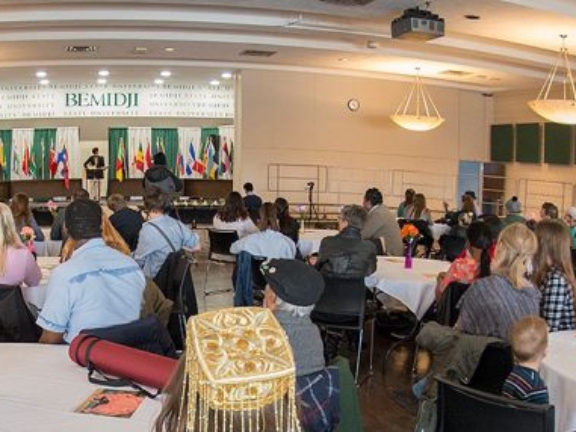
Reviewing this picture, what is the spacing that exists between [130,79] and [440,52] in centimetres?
734

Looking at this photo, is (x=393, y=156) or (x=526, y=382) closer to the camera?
(x=526, y=382)

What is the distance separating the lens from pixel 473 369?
15.1 feet

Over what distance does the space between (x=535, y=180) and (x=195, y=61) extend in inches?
328

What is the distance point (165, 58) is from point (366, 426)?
10.9 metres

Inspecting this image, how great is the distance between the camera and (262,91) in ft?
58.9

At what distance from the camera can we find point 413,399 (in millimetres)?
6544

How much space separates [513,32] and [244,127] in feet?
24.7

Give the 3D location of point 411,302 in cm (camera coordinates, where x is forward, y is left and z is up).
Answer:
(764, -108, -80)

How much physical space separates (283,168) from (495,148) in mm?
5380

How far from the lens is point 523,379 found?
3.85 metres

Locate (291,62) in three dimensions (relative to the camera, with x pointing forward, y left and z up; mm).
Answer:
(16283, 17, 2890)

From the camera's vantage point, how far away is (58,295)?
14.9 feet

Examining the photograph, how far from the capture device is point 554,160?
18649 mm

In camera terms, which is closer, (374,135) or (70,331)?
(70,331)

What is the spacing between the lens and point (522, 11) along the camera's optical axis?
976 centimetres

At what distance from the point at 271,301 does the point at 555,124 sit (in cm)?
1626

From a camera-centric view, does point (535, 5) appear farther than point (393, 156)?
No

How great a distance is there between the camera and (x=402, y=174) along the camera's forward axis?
1959cm

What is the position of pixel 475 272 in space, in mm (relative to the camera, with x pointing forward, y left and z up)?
(6650, -1407, -454)

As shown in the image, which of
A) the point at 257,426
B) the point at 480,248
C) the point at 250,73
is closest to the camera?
the point at 257,426

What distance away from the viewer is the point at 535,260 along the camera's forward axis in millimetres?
5583

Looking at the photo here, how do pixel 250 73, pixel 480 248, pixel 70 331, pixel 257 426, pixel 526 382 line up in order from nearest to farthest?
pixel 257 426 < pixel 526 382 < pixel 70 331 < pixel 480 248 < pixel 250 73
